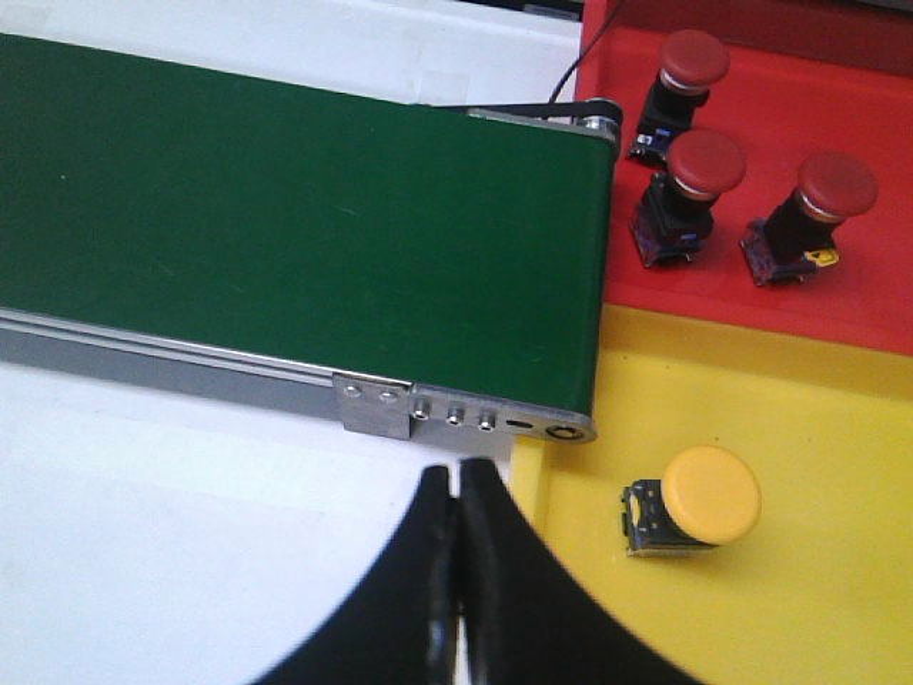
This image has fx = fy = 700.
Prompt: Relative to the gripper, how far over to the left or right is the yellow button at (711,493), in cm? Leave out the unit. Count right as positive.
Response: 9.5

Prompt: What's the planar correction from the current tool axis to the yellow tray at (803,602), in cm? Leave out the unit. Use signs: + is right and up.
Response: 15.8, -16.4

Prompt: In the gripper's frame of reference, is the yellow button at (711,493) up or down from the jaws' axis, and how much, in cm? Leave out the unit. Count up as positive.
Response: -8.4

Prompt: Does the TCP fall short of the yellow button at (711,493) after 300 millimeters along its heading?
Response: no

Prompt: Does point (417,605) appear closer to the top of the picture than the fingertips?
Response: no

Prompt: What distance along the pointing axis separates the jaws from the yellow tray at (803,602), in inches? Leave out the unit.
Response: 6.5

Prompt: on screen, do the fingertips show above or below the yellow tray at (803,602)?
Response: above

